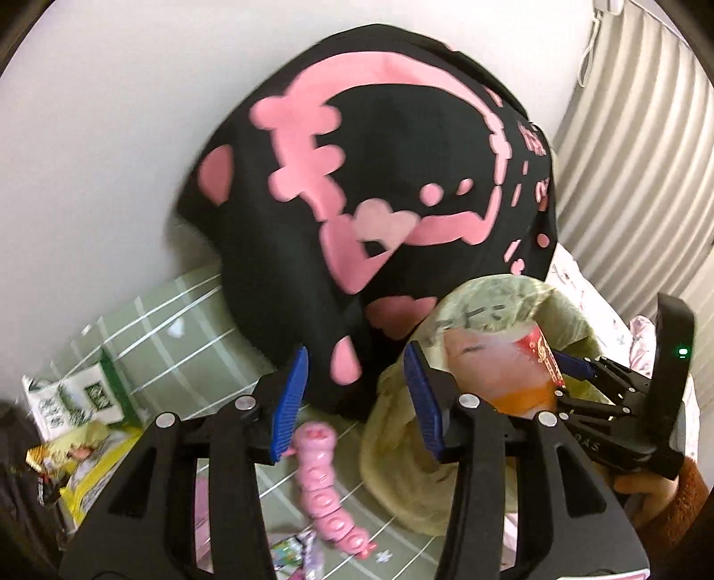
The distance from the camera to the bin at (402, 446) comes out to 186 mm.
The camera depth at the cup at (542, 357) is 164 mm.
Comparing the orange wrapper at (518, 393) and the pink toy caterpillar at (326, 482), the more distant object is the pink toy caterpillar.
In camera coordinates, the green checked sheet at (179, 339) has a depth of 197 mm.
